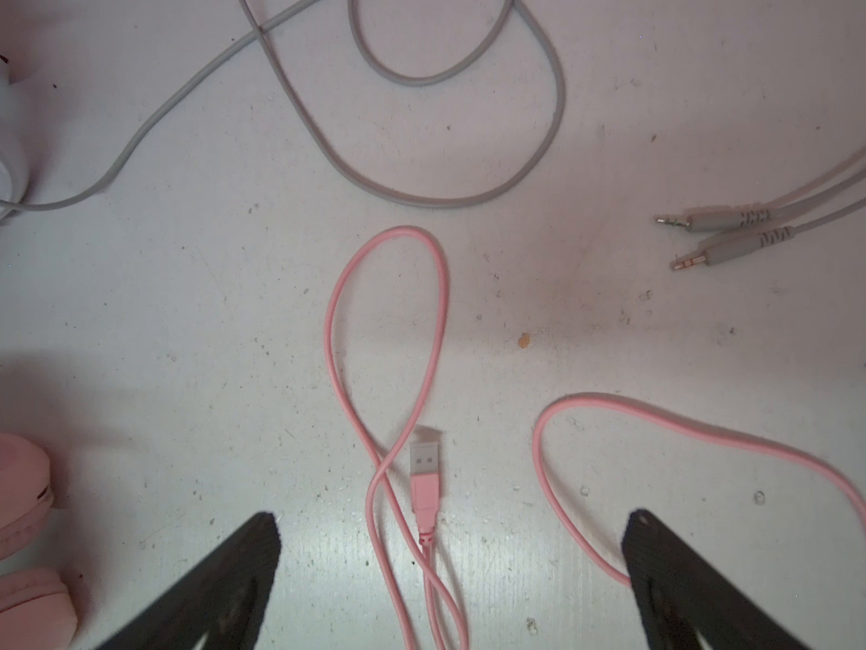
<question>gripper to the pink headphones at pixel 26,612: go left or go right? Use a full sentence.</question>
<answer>With respect to the fingers, the pink headphones at pixel 26,612 is located on the left.</answer>
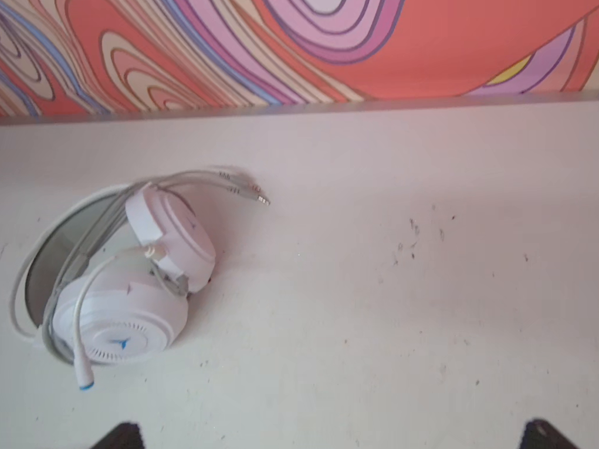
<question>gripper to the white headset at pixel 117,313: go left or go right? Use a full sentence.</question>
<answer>With respect to the fingers, the white headset at pixel 117,313 is located on the left.</answer>
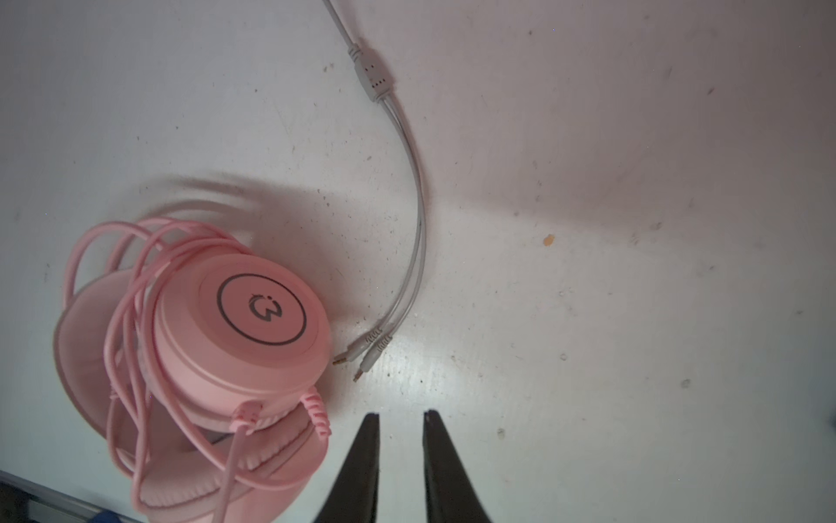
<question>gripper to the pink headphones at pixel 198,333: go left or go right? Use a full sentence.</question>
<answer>With respect to the fingers, the pink headphones at pixel 198,333 is located on the left.</answer>
